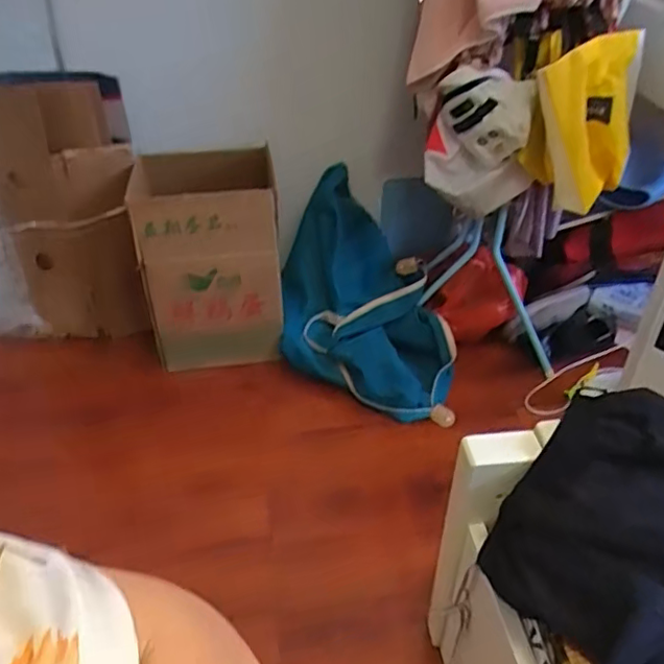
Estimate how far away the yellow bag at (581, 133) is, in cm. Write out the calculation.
Edges: (618, 30), (580, 215)
Real size ~ 40.7 cm
Size in the image = sqrt((618 - 580)**2 + (215 - 30)**2) = 189 px
Focal length ~ 620 px
Distance from the camera = focal length * real size / size in the image = 620 * 40.7 / 189 = 133.5 cm
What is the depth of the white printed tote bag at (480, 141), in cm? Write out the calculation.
Edges: (475, 68), (475, 217)
Real size ~ 32.8 cm
Size in the image = 217 - 68 = 149 px
Distance from the camera = focal length * real size / size in the image = 620 * 32.8 / 149 = 136.5 cm
